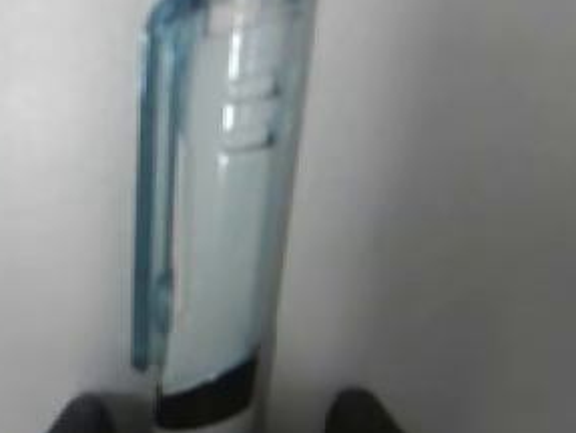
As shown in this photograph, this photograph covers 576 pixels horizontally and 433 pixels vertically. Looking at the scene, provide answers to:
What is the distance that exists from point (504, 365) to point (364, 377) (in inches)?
0.61

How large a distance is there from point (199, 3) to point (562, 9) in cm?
3.5

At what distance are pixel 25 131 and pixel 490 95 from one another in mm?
47

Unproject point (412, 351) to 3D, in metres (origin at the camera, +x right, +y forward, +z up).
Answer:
(0.014, 0.109, -0.015)

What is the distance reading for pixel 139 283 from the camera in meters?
0.102

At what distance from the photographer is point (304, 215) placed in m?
0.104

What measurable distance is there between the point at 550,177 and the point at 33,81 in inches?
2.10

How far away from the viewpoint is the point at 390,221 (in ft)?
0.341

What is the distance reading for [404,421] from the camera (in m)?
0.113

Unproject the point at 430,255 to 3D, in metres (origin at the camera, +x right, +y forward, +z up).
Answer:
(0.015, 0.105, -0.004)

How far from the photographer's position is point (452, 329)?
0.109m

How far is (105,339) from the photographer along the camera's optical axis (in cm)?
10.8

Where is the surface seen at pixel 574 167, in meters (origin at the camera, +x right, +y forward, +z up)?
(0.029, 0.103, 0.005)

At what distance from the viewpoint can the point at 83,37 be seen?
9.6 centimetres

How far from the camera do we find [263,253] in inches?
3.88

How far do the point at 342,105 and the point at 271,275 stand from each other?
0.020 metres

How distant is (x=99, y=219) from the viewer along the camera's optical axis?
10.3cm
